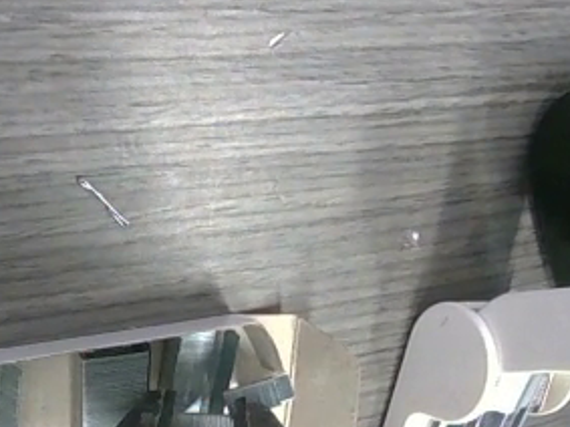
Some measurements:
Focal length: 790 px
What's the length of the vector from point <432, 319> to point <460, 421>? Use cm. Approximately 2.2 cm.
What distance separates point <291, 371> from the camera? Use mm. Somewhere near 164 mm.
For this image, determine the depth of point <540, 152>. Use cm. 17.3 cm, roughly.
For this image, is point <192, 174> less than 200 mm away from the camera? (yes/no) yes
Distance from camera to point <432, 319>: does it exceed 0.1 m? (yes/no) yes
